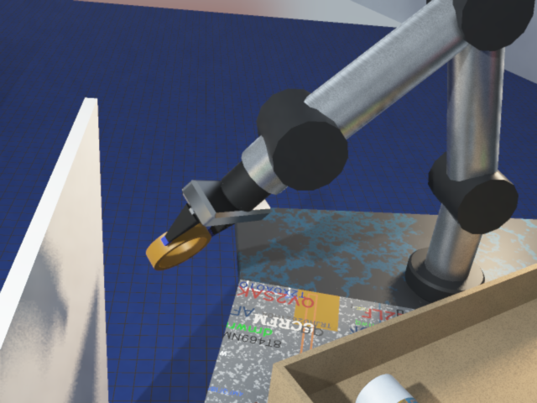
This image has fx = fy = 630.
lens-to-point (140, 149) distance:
2.8 m
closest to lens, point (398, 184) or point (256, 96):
Point (398, 184)
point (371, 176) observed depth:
2.8 m
